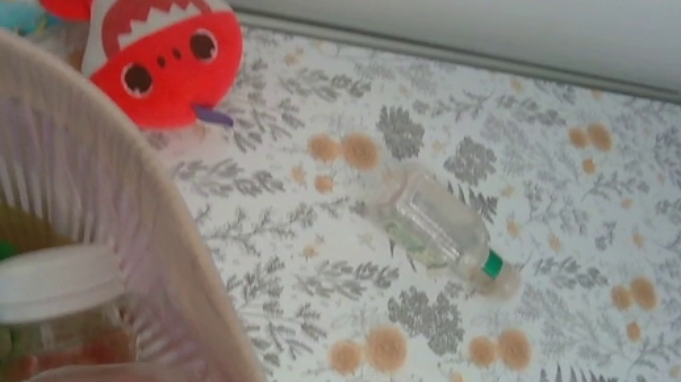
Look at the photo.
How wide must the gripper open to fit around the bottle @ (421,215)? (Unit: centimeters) It's about 6.5 cm across.
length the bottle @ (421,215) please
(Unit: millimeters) I'd put the bottle @ (421,215) at 163 mm.
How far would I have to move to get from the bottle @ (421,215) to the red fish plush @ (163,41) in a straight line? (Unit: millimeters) Roughly 254 mm.
